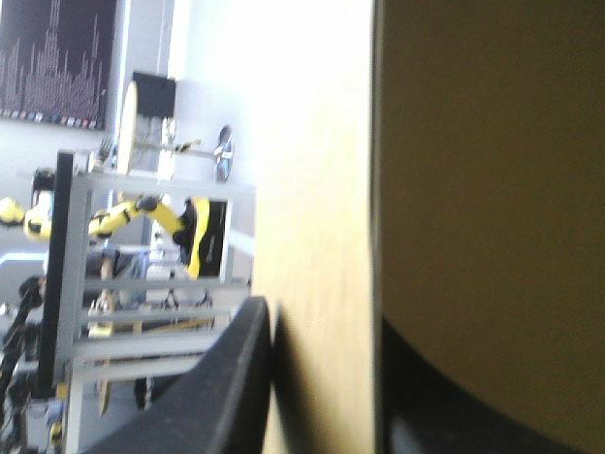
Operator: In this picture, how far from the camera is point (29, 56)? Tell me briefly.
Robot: The camera sees point (29, 56) at a depth of 432.1 cm.
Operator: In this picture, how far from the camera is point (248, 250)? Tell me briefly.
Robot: The camera sees point (248, 250) at a depth of 267.7 cm.
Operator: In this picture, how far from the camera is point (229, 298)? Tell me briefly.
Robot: The camera sees point (229, 298) at a depth of 315.4 cm.
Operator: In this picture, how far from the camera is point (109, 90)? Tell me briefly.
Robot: The camera sees point (109, 90) at a depth of 462.7 cm.
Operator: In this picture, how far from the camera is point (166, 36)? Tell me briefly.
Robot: The camera sees point (166, 36) at a depth of 473.3 cm.
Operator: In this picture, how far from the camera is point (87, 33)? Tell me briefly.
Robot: The camera sees point (87, 33) at a depth of 447.9 cm.
